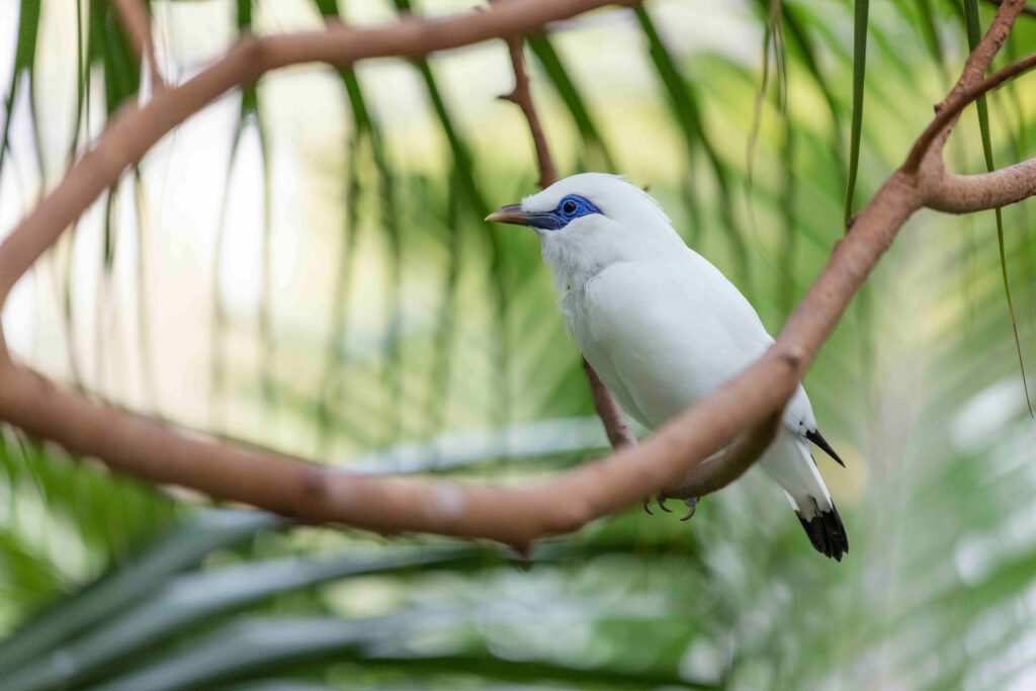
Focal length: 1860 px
Please tell me how long the thin twig seen at (550, 177) is. Give it in cm. A rough figure will do. Reply in plain English. The overall length of the thin twig seen at (550, 177) works out to 18 centimetres.
If I'm looking through this camera, how far away is the thin twig seen at (550, 177) (cm)? A rough figure will do. Reply in plain English. Relative to the camera, the thin twig seen at (550, 177) sits at a depth of 85 centimetres.
